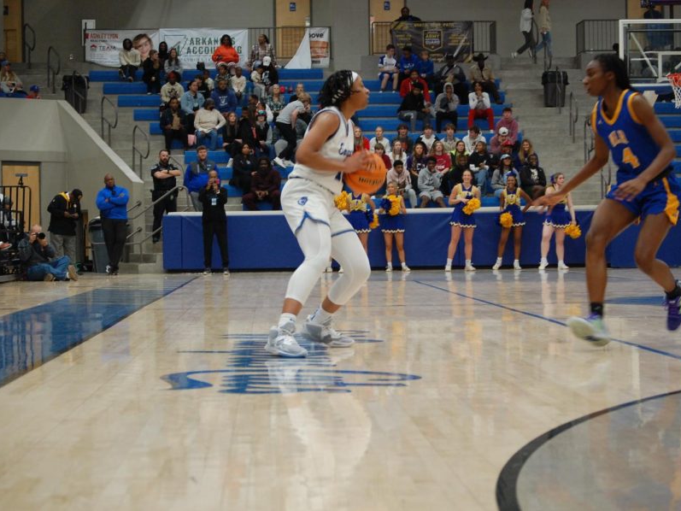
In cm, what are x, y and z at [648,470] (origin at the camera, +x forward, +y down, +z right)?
(289, 66, 95)

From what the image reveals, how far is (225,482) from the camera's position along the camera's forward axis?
282 cm

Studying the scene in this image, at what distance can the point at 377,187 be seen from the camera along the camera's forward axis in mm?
5969

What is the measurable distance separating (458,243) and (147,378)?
1354cm

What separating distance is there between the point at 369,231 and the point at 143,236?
511cm

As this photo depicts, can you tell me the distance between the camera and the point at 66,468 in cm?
299

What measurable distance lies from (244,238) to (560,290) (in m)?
8.20

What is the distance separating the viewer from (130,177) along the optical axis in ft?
64.9

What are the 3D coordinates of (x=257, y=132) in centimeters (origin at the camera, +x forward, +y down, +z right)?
(2028, -267, -179)

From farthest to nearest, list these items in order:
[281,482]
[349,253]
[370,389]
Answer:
[349,253]
[370,389]
[281,482]

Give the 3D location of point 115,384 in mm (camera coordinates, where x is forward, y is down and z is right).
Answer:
(4627, 636, -1111)

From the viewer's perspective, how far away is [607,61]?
583cm

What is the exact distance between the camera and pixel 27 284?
1459 centimetres

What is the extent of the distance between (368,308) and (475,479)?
617cm

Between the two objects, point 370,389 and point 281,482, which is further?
point 370,389

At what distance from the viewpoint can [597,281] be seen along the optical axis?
5819mm

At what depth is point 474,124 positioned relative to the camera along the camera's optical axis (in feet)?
66.9

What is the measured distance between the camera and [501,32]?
94.2 feet

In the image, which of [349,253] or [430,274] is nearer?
[349,253]

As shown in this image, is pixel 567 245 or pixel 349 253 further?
pixel 567 245

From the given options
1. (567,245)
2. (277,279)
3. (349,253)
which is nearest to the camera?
(349,253)

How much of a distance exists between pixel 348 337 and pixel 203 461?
3.14 m

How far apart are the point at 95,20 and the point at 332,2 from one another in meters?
7.13
